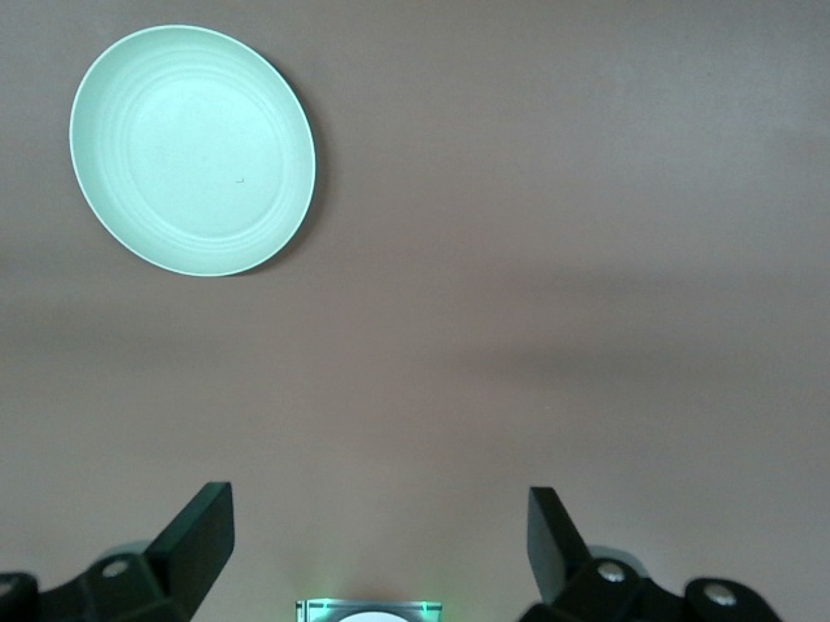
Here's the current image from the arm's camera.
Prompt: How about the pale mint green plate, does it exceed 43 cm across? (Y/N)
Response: N

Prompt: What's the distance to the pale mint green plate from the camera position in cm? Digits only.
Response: 48.4

